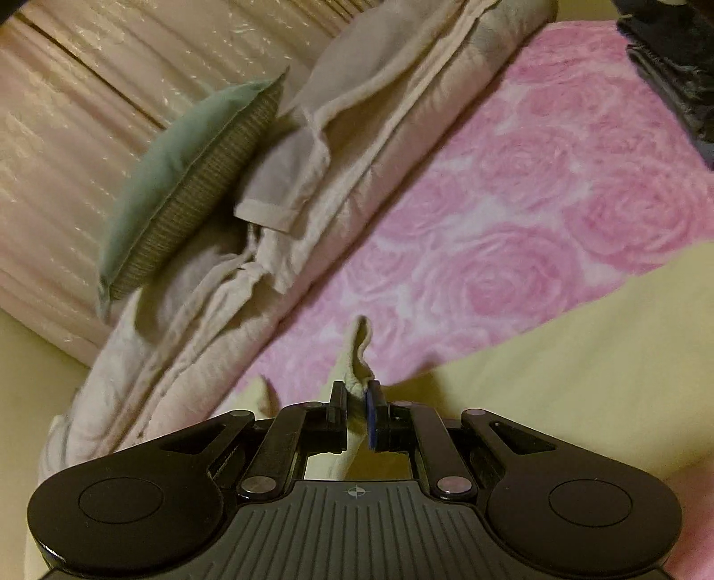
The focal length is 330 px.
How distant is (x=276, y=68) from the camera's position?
1234 mm

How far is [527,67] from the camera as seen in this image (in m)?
0.330

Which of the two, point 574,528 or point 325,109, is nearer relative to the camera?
point 574,528

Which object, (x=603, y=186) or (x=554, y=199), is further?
(x=554, y=199)

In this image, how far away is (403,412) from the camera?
3.79 inches

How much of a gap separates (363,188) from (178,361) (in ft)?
1.161

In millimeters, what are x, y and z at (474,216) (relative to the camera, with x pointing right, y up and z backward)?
(120, 92, -299)

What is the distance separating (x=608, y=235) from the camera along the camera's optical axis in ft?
0.617

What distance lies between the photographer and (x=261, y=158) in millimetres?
395

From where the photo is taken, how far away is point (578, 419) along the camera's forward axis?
0.154 metres

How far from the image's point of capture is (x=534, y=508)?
0.150ft

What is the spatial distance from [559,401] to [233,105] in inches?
17.80

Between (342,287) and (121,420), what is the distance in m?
0.466

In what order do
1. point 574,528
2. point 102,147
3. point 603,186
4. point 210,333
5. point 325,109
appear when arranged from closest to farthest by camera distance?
point 574,528, point 603,186, point 325,109, point 210,333, point 102,147

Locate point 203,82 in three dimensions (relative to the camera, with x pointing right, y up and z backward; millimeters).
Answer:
(-652, 1006, -1095)

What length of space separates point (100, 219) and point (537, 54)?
63.93 inches

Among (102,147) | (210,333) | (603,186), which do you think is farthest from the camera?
(102,147)

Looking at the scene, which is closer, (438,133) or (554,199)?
(554,199)

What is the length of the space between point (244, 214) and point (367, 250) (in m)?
0.160

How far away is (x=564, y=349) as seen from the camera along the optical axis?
18.2cm

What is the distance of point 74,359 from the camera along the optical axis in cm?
134.2

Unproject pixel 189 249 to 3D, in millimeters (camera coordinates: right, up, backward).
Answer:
(-233, 89, -432)

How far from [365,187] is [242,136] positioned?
0.178 meters
